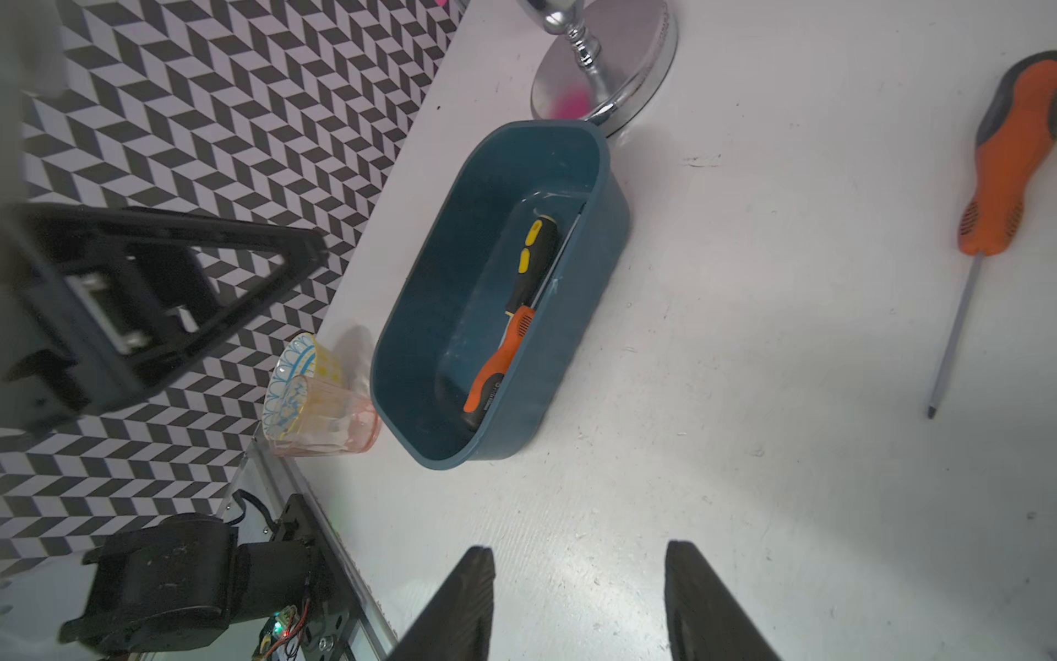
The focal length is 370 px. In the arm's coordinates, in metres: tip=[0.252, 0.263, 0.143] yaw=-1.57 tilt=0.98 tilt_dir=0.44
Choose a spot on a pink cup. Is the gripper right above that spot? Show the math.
Pink cup: at (332, 423)
Going straight down, the gripper lands at: (698, 533)
Gap right in the image: about -0.317 m
Gap up in the image: about 0.078 m
Image right, in the arm's axes = (cos(yaw), sin(yaw)) = (cos(-1.57), sin(-1.57)) = (0.001, -1.000)
Image up, in the arm's axes = (-sin(yaw), cos(yaw)) = (1.000, 0.001)
Move = gap right * image right + gap up * image up = -0.317 * (0.001, -1.000) + 0.078 * (1.000, 0.001) = (0.078, 0.317) m
Goal = tip + move = (0.252, 0.263) + (0.078, 0.317) = (0.330, 0.580) m
Length of the move = sqrt(0.078^2 + 0.317^2) = 0.326 m
Lined up (within 0.02 m)? 0.326 >= 0.02, so no
